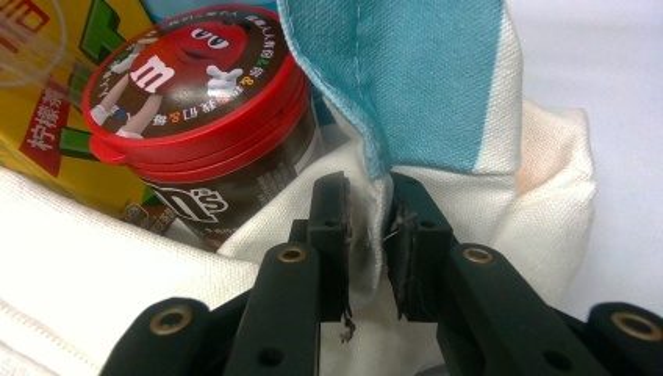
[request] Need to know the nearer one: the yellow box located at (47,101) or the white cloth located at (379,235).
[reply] The white cloth
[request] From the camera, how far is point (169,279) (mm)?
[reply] 81 millimeters
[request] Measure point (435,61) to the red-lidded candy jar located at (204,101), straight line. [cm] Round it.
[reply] 6 centimeters
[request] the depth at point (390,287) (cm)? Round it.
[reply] 9 centimeters
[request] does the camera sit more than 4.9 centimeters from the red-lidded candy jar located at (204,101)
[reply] Yes
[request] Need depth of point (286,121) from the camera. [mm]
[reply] 98 millimeters
